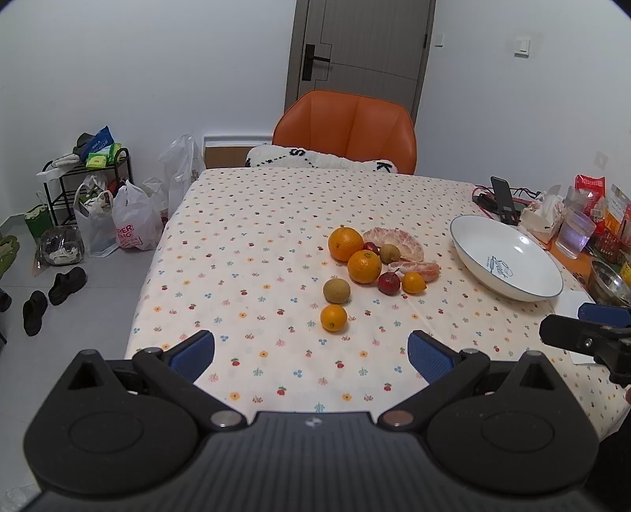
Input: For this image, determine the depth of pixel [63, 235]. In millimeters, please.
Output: ~1255 millimetres
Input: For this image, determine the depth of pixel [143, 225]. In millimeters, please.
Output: ~1356 millimetres
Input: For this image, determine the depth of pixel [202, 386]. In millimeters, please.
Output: ~208 millimetres
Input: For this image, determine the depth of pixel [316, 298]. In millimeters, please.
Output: ~307 millimetres
